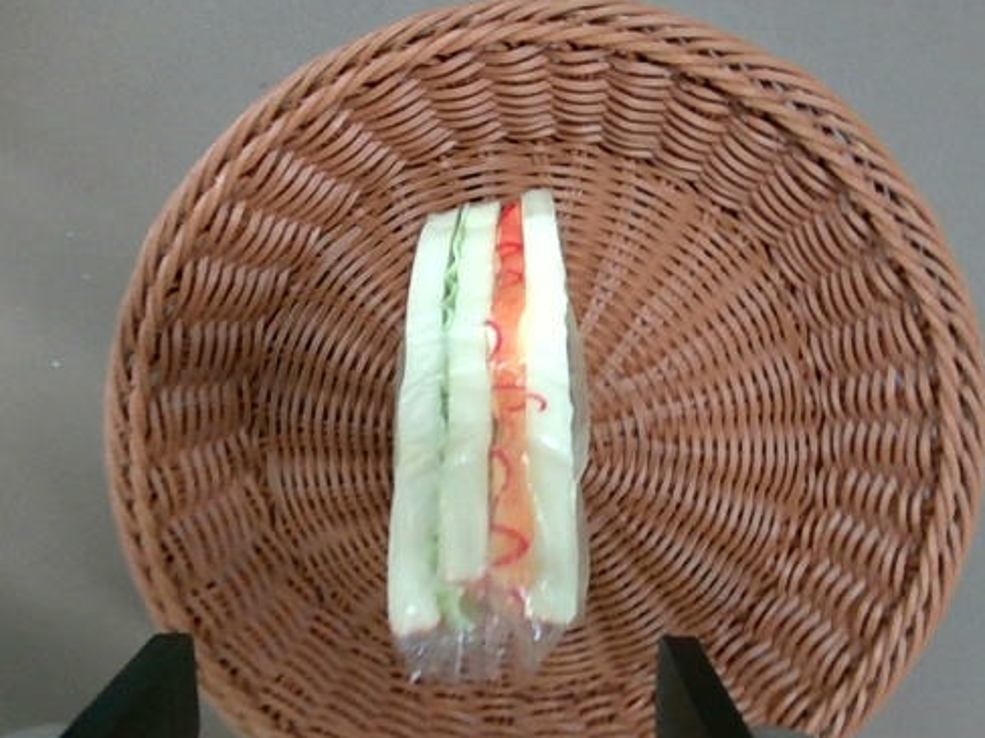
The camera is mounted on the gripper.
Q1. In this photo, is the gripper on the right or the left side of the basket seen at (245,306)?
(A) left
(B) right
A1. B

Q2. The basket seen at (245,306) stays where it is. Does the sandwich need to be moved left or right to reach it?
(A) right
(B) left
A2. B

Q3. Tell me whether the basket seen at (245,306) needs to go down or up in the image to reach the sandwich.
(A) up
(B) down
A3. B

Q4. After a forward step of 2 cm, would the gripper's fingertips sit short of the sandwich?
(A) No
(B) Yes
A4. B

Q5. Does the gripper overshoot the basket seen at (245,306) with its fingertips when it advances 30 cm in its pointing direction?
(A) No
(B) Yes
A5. B

